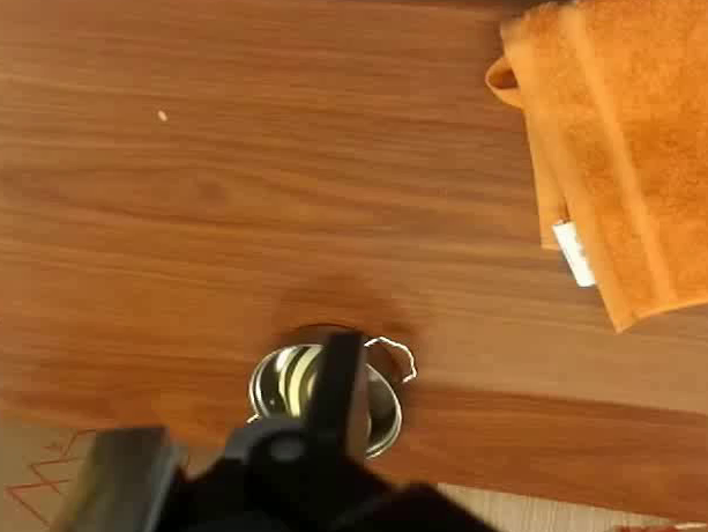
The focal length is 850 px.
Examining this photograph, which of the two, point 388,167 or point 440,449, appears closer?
point 388,167

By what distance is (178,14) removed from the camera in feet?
1.50

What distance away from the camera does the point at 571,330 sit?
49.5 centimetres

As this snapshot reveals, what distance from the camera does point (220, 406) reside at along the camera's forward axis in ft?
2.02

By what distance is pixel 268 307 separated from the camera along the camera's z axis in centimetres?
55.2

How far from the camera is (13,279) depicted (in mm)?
599

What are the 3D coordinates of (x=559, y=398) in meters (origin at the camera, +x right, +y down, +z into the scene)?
(0.131, 0.084, 0.526)

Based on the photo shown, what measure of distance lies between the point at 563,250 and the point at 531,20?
0.439 feet

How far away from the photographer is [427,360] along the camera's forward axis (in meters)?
0.54

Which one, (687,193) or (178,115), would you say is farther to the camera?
(178,115)

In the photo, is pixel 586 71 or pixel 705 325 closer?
pixel 586 71

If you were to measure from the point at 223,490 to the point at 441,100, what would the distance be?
350 millimetres

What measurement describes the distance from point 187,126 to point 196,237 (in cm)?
7.5

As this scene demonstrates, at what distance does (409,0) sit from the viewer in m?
0.42

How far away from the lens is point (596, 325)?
48.9cm

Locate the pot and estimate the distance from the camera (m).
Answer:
(389, 427), 0.540 m

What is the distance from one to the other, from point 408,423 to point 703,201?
25.8cm

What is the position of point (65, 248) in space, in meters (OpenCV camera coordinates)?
(-0.184, -0.011, 0.572)

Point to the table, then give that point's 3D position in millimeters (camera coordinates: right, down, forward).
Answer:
(169, 201), at (-109, -38, 527)
